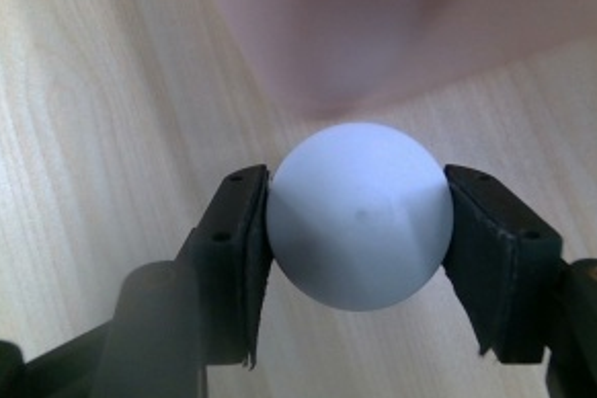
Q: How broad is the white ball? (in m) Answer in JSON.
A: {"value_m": 0.039}
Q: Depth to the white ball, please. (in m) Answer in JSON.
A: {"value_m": 0.090}
